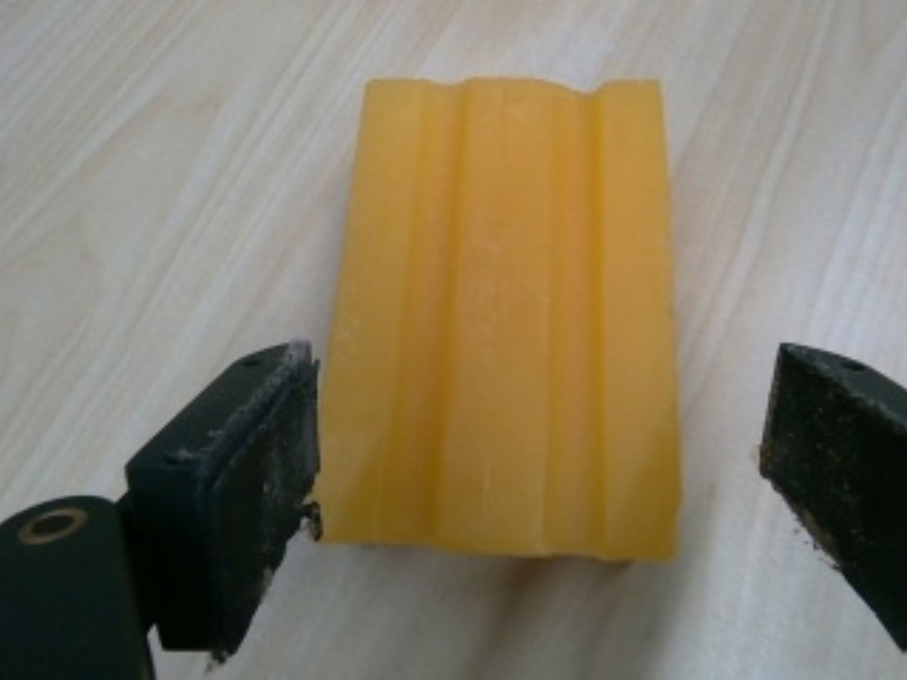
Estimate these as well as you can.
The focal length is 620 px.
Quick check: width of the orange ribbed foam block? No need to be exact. That'd be about 7 cm.
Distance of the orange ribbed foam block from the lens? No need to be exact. I'd estimate 12 cm.
